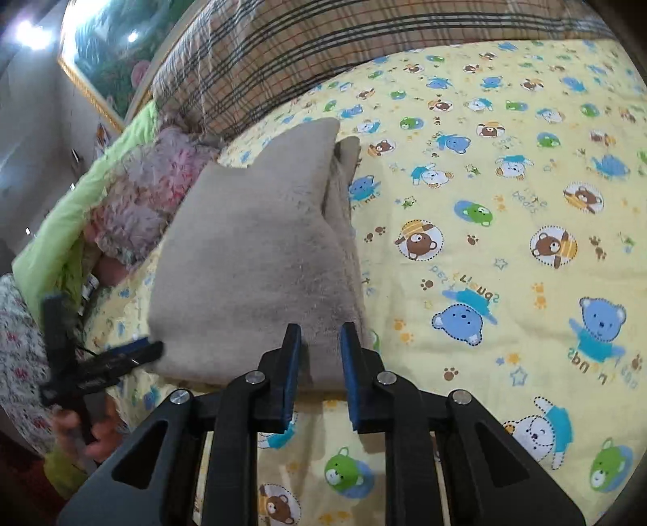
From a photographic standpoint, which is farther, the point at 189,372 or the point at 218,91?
the point at 218,91

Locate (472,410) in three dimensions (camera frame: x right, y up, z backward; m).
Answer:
(0.047, -0.044, -0.058)

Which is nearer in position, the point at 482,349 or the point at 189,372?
the point at 482,349

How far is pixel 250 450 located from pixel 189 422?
0.02 m

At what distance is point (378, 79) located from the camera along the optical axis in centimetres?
28.3

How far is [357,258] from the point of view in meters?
0.17

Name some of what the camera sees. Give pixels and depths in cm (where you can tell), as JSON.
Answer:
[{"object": "garment", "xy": [251, 259], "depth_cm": 14.8}, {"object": "green quilt", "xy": [81, 202]}]

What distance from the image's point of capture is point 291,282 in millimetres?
134

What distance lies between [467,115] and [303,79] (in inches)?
13.84

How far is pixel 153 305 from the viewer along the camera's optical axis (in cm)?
18.8

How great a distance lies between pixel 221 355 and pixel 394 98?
0.33 m

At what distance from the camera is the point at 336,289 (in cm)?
12.7

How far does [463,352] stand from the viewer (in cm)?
10.1

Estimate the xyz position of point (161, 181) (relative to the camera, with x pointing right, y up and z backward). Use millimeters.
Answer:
(-401, 221, -506)

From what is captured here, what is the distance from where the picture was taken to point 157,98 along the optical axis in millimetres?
478

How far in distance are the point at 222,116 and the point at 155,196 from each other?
0.845 ft

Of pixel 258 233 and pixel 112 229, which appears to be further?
pixel 112 229

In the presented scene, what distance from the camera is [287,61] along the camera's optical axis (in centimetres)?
36.1
